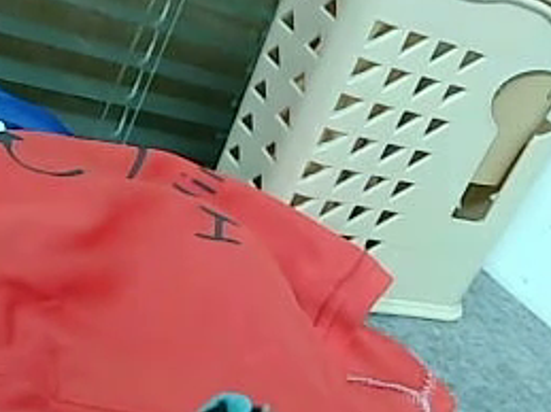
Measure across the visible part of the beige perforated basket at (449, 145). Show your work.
Real size ≈ 15.0 cm
Edge pixels: (259, 60), (528, 183)
Size in the image = √((528 − 259)² + (183 − 60)²) = 296 px
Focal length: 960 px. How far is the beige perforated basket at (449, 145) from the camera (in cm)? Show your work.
Depth = focal length × real size / size in the image = 960 × 15.0 / 296 = 48.6 cm
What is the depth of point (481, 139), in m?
0.45
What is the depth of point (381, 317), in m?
0.48
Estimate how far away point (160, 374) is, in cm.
28.1
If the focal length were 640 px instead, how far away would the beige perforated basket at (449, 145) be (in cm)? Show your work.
Depth = focal length × real size / size in the image = 640 × 15.0 / 296 = 32.4 cm
